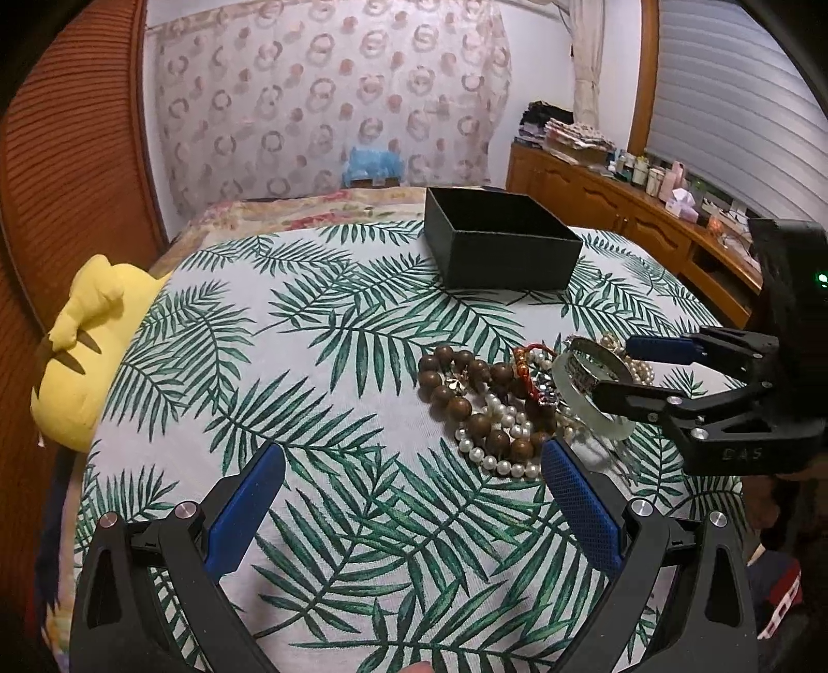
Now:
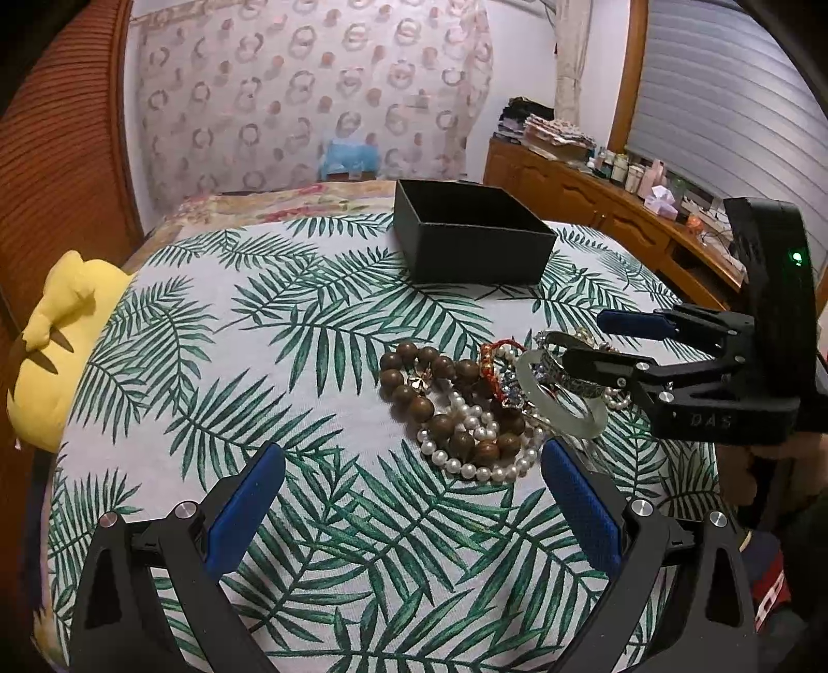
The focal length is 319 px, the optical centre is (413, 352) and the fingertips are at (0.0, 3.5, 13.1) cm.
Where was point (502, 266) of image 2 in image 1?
[531, 272]
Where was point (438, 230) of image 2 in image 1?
[471, 238]
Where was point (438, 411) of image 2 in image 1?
[475, 411]
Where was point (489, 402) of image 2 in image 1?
[523, 403]
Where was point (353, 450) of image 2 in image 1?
[394, 447]
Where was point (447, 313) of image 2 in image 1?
[480, 318]
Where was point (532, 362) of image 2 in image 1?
[564, 364]
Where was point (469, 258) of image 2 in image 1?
[500, 265]
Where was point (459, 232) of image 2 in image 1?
[490, 239]
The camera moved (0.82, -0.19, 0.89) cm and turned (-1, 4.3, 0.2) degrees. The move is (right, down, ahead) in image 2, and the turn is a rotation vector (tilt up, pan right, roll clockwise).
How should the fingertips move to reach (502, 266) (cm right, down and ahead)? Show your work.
In image 1: (531, 272)
Lens distortion: small
Corrected for the turn = (531, 272) rotated by (1, -4.3, -0.2) degrees = (505, 268)
Parallax in x = 505 - 502 = 3 px, too small to triangulate
Estimated depth ~ 26.6 cm
Right of the camera ~ 7.9 cm
Down from the camera ~ -7.5 cm
Offset = (right, down, depth) - fingertips = (7.9, -7.5, 26.6) - (0.0, 3.5, 13.1) = (7.9, -11.0, 13.5) cm
Between the fingers? no
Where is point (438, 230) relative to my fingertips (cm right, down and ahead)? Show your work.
In image 1: (471, 238)
Lens distortion: small
Corrected for the turn = (471, 238) rotated by (1, -4.3, -0.2) degrees = (446, 233)
Parallax in x = 446 - 438 = 8 px, too small to triangulate
Estimated depth ~ 23.0 cm
Right of the camera ~ 1.9 cm
Down from the camera ~ -9.3 cm
Offset = (right, down, depth) - fingertips = (1.9, -9.3, 23.0) - (0.0, 3.5, 13.1) = (1.9, -12.8, 9.9) cm
Between the fingers? no
